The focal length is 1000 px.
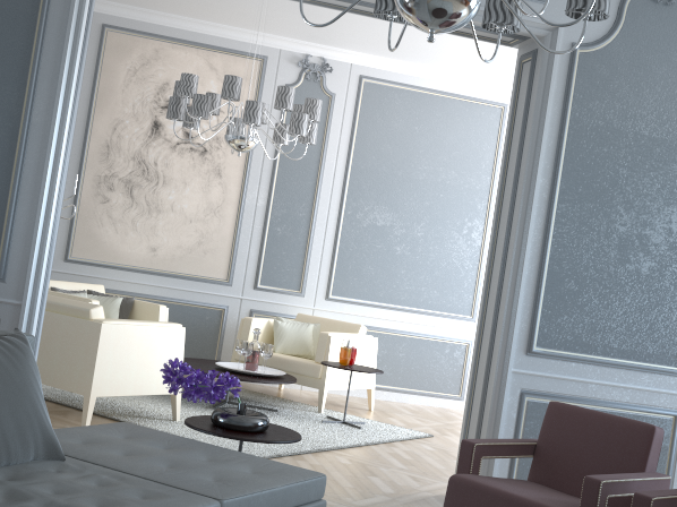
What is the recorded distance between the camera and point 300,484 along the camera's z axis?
9.57 feet

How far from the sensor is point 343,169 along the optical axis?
8096 mm

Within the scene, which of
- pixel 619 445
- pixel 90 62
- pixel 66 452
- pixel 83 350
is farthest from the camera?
pixel 90 62

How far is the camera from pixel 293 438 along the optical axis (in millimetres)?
3459

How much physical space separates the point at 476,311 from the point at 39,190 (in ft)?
16.3

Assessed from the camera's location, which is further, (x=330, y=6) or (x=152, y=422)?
(x=152, y=422)

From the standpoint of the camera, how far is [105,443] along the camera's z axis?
9.96 ft

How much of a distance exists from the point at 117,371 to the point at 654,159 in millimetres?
2886

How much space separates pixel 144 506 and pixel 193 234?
556cm

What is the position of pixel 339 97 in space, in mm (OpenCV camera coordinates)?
(5, -1255, 8075)

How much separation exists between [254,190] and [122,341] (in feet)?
9.46

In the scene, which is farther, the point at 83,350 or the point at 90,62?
the point at 90,62

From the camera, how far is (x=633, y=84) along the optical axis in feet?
15.3

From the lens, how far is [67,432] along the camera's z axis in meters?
3.08

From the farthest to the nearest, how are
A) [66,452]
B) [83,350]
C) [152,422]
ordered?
[152,422], [83,350], [66,452]

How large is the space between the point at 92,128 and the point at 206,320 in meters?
1.72

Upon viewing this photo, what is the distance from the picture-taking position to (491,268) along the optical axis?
4.76 meters

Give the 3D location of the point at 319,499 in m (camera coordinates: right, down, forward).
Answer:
(-0.06, 0.75, 3.06)

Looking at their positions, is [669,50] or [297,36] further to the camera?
[297,36]

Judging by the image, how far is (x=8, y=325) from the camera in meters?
4.05

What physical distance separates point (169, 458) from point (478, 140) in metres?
5.86

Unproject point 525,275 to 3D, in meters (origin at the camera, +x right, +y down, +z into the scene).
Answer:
(0.85, 0.10, 4.56)

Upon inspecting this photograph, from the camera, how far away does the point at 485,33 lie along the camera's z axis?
184 inches
